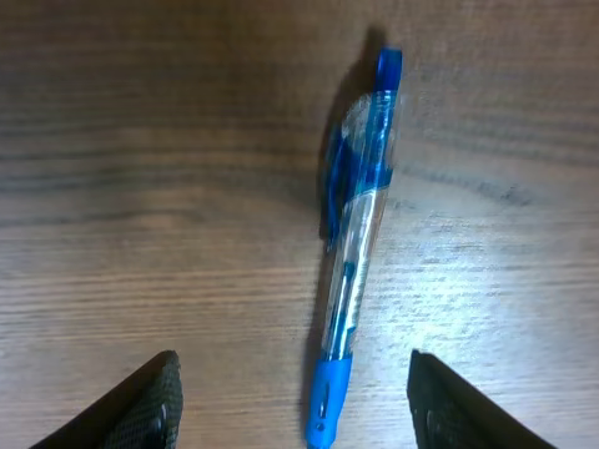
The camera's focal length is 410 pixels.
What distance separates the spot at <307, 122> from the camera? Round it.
11 centimeters

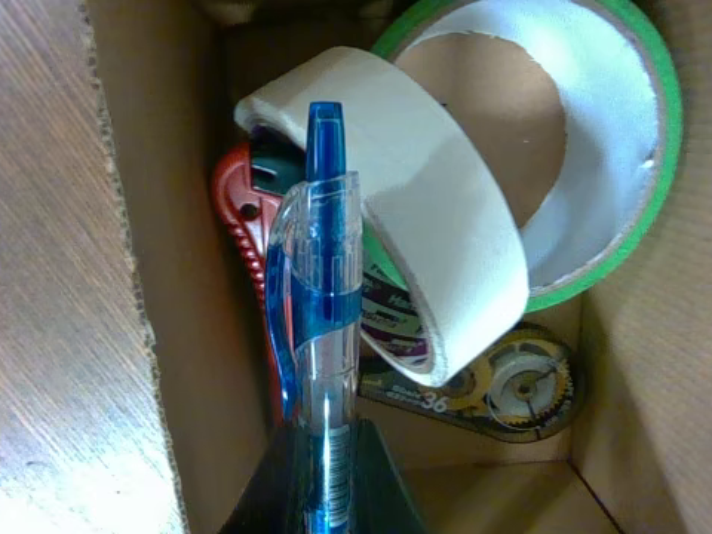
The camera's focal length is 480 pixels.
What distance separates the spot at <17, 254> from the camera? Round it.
18 centimeters

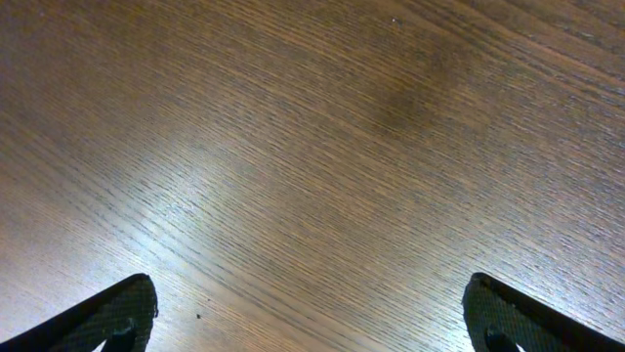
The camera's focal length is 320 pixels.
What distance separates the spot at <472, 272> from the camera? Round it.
14 centimeters

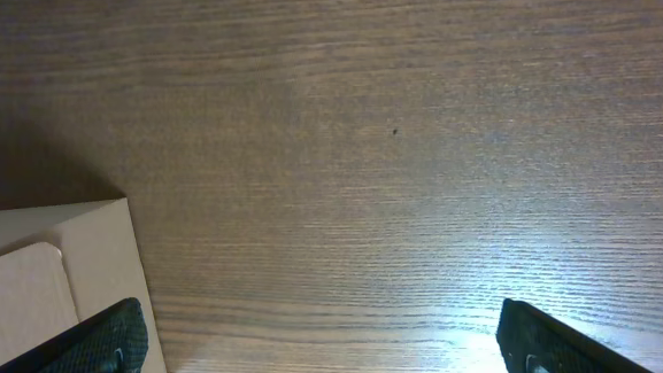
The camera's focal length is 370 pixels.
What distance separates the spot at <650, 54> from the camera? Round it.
19 centimeters

